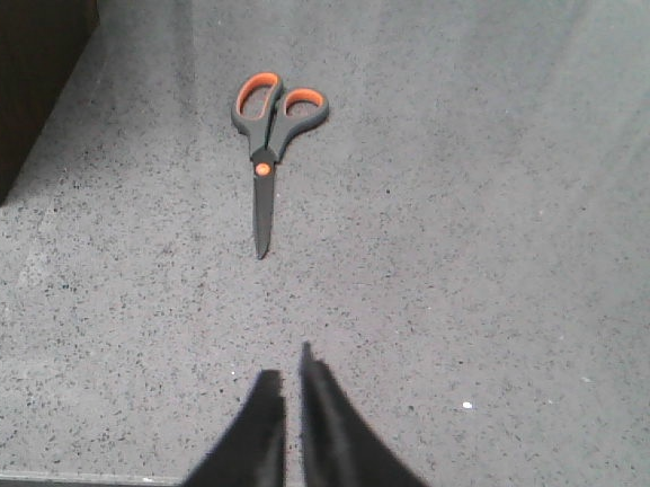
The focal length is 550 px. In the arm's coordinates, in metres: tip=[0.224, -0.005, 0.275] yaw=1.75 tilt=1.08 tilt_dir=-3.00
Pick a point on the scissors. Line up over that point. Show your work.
Scissors: at (267, 135)
Spot straight below the gripper: (300, 409)
Error right in the picture ≈ -0.010 m
Error up in the picture ≈ 0.303 m
Picture right, in the arm's axes = (cos(yaw), sin(yaw)) = (cos(1.75), sin(1.75)) = (-0.178, 0.984)
Picture up, in the arm's axes = (-sin(yaw), cos(yaw)) = (-0.984, -0.178)
Move = error right · picture right + error up · picture up = -0.010 · (-0.178, 0.984) + 0.303 · (-0.984, -0.178) = (-0.296, -0.064) m
Target = tip + move = (0.224, -0.005) + (-0.296, -0.064) = (-0.072, -0.069) m
Length of the move = √((-0.296)² + (-0.064)²) = 0.303 m
Lined up before the move (within 0.02 m)? 0.303 ≥ 0.02, so no
